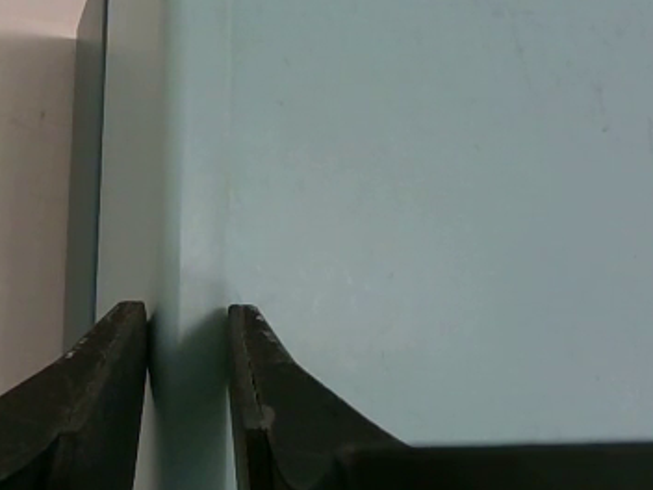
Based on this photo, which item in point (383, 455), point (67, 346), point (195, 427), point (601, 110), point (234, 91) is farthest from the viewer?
point (67, 346)

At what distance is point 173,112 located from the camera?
151mm

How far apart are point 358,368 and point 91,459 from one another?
96mm

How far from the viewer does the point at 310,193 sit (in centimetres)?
17.8

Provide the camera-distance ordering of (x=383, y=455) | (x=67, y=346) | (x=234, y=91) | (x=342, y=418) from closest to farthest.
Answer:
(x=383, y=455), (x=342, y=418), (x=234, y=91), (x=67, y=346)

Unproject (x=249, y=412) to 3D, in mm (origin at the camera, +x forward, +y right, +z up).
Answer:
(95, -10, -22)

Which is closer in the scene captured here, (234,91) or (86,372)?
(86,372)

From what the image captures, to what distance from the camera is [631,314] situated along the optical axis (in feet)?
0.716

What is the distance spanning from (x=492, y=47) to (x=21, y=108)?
0.636 feet

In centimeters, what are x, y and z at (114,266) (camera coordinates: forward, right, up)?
(18.8, -5.7, -0.6)

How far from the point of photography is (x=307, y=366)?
0.563 feet

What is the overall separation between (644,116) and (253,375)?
17.7 centimetres

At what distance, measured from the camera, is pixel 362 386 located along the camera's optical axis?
176 mm

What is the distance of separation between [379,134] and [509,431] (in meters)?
0.083

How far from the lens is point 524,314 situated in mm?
201

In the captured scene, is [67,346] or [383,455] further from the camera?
[67,346]

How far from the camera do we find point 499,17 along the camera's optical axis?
0.214 m

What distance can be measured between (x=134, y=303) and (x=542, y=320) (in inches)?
4.49

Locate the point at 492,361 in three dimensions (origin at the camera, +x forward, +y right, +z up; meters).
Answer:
(0.194, 0.042, -0.030)

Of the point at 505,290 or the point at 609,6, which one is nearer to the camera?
the point at 505,290

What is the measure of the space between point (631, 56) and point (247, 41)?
126 millimetres

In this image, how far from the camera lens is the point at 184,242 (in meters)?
0.145

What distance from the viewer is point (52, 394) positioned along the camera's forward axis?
91 millimetres
